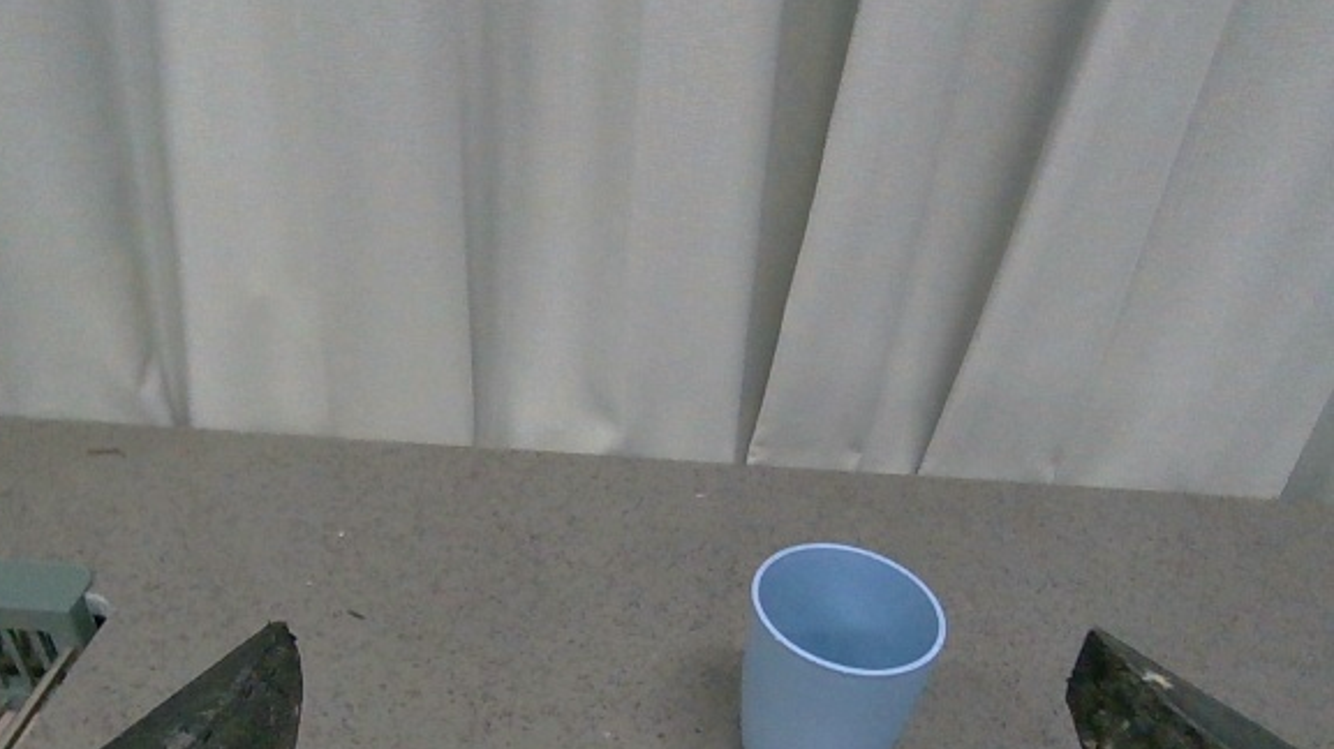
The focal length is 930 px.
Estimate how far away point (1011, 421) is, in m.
0.635
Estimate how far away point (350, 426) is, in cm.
66.7
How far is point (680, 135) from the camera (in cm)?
54.3
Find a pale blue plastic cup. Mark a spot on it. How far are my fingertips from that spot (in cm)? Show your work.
Where the fingertips would meet: at (673, 683), depth ≈ 10.2 cm
Pale blue plastic cup: at (849, 627), depth ≈ 42.8 cm
Forward = object depth − fingertip depth = 42.8 − 10.2 = 32.6 cm
Right of the fingertips ≈ 11.1 cm
Down from the fingertips ≈ 4.3 cm
Straight-line distance = √(forward² + right² + down²) = √(32.6² + 11.1² + 4.3²) = 34.7 cm
